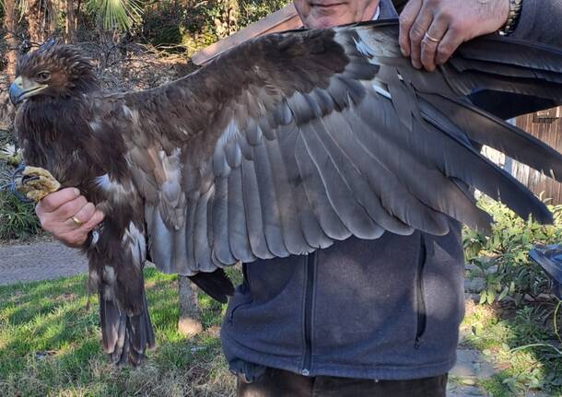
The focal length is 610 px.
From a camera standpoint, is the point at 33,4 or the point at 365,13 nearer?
the point at 365,13

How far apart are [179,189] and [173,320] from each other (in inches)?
127

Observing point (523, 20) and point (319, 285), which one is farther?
point (319, 285)

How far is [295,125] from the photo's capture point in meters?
2.13

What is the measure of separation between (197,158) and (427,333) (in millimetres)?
1053

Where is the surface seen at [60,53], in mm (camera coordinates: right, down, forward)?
(-883, -579, 2434)

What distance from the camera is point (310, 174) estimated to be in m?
2.05

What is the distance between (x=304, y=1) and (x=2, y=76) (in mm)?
6476

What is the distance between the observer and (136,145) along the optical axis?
7.75 feet

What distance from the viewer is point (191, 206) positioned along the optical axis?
236 cm

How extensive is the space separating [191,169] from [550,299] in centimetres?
421

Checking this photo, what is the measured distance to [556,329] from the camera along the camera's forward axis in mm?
4977

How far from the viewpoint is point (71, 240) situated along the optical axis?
2.31m

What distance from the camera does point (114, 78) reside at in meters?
4.76

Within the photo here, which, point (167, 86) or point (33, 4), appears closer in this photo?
point (167, 86)

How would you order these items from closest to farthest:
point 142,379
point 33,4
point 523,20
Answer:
point 523,20 < point 142,379 < point 33,4

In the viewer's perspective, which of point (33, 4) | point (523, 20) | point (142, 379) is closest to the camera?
point (523, 20)

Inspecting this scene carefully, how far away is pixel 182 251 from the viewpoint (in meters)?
2.33

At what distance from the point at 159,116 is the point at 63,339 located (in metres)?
3.34

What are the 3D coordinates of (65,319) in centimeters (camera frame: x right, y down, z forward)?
(-196, 110, 553)

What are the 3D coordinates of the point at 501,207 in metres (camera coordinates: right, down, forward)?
(2.46, 0.10, 6.77)

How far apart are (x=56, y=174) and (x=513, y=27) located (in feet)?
5.60

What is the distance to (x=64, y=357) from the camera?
451 cm
